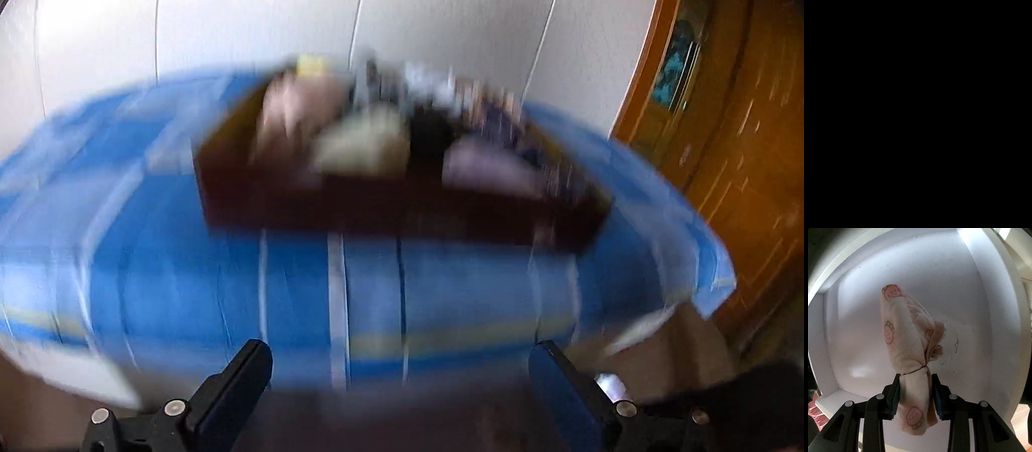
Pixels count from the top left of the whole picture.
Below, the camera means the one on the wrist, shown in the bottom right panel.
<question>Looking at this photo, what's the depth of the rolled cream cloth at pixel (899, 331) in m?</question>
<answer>0.084 m.</answer>
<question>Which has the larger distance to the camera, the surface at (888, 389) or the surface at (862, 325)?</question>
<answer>The surface at (862, 325).</answer>
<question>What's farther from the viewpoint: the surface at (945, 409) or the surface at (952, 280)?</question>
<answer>The surface at (952, 280).</answer>
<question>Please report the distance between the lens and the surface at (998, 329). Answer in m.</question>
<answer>0.108 m.</answer>
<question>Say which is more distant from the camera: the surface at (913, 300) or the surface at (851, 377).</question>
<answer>The surface at (851, 377).</answer>
